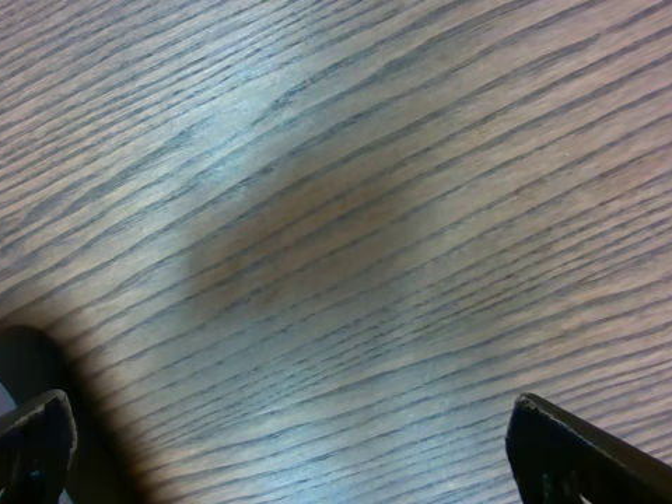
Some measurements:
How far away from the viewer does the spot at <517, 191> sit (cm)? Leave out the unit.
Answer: 18.2
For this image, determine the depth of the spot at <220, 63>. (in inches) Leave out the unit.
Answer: 6.4
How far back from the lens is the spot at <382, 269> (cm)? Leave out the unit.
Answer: 18.4
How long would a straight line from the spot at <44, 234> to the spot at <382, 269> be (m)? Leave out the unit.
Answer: 0.136
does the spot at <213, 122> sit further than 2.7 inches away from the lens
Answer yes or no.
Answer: yes
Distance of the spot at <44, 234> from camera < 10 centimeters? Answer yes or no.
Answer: no
